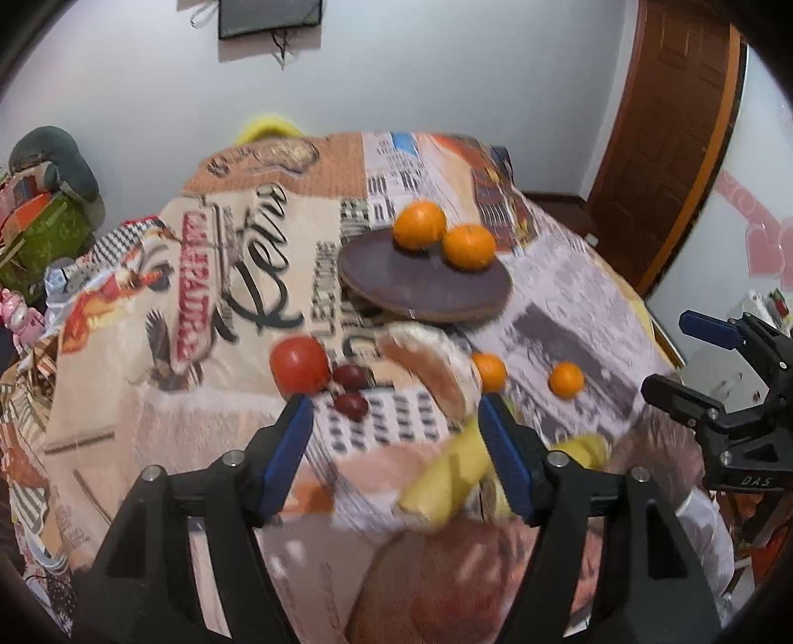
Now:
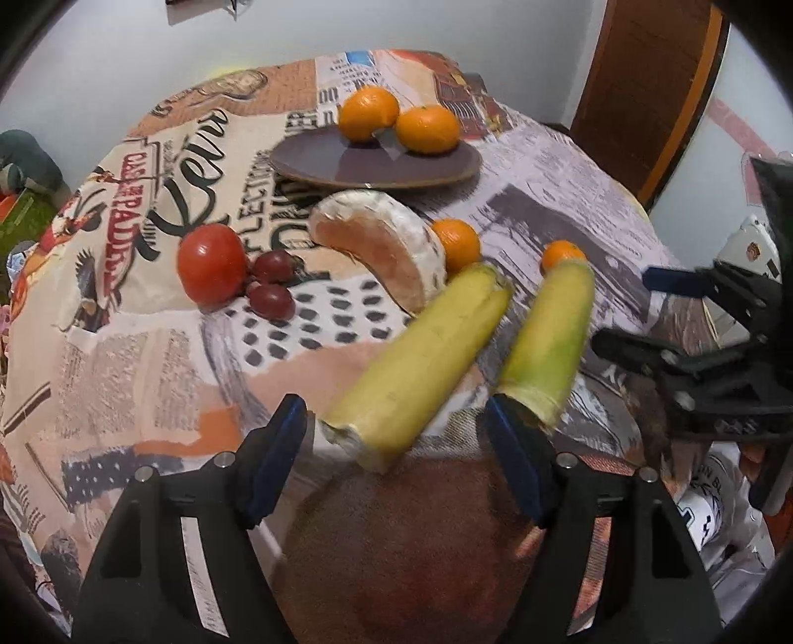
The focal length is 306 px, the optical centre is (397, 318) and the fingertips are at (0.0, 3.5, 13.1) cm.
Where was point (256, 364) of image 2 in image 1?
[341, 452]
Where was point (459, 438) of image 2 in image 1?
[486, 511]
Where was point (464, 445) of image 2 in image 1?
[489, 514]
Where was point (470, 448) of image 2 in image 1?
[494, 516]
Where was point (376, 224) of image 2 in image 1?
[437, 362]
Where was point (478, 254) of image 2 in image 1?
[504, 377]
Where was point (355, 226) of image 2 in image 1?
[418, 357]
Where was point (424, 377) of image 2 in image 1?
[467, 479]
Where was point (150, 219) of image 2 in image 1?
[226, 301]
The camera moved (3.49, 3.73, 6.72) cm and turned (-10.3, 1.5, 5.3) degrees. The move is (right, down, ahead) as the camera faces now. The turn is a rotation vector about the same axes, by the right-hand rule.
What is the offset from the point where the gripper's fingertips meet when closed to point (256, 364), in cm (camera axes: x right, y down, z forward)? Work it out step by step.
In image 1: (341, 452)
Lens distortion: too large to triangulate
Estimated depth ≈ 14.4 cm
Right of the camera ≈ -7.3 cm
Down from the camera ≈ 2.4 cm
Offset = (right, down, depth) - fingertips = (-7.3, 2.4, 14.4) - (0.0, 3.5, 13.1) = (-7.3, -1.1, 1.3) cm
Is that point where the fingertips would close? no
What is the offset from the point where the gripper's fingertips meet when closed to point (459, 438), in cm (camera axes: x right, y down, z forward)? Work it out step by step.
In image 1: (486, 511)
Lens distortion: too large to triangulate
Estimated depth ≈ 12.7 cm
Right of the camera ≈ 2.8 cm
Down from the camera ≈ 5.3 cm
Offset = (right, down, depth) - fingertips = (2.8, 5.3, 12.7) - (0.0, 3.5, 13.1) = (2.8, 1.8, -0.4) cm
Is that point where the fingertips would close? maybe
